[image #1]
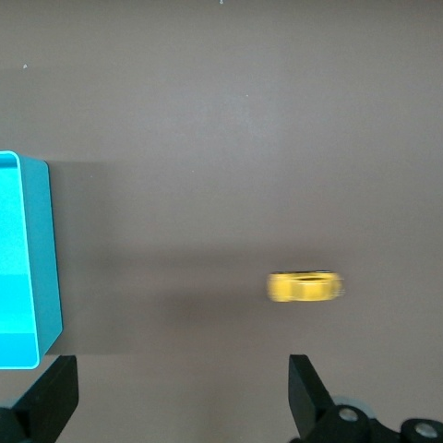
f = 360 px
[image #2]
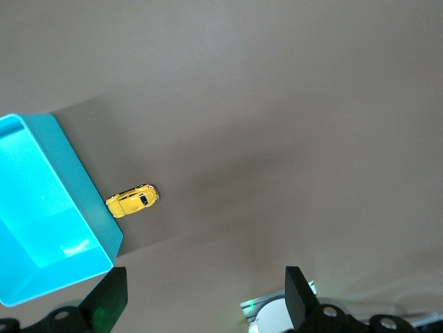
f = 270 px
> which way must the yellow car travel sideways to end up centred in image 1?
left
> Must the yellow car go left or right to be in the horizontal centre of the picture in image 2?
right
